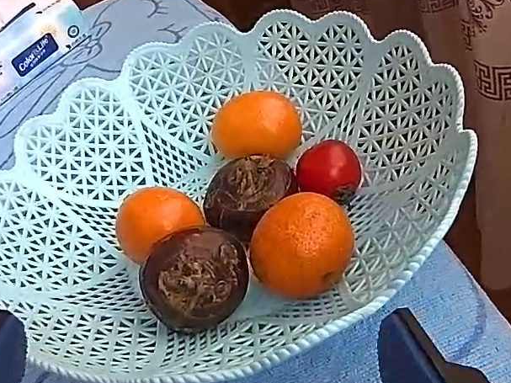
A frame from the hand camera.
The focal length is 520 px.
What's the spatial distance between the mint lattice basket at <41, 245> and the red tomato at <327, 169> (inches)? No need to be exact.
~5 inches.
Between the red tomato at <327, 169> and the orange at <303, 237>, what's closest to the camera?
The orange.
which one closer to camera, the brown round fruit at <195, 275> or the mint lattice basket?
The brown round fruit.
